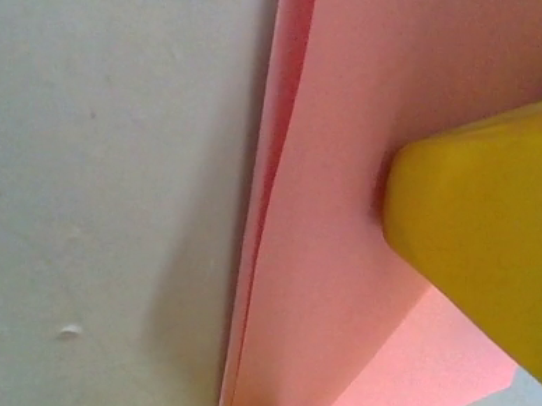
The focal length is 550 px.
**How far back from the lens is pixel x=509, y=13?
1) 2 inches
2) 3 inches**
2) 3 inches

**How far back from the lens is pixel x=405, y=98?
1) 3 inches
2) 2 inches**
1) 3 inches

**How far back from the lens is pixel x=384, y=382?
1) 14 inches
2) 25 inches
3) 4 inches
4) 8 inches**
3) 4 inches

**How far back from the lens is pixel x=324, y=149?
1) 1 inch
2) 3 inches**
2) 3 inches

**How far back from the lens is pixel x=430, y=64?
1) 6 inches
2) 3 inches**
2) 3 inches

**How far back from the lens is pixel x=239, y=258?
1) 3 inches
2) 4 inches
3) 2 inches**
1) 3 inches

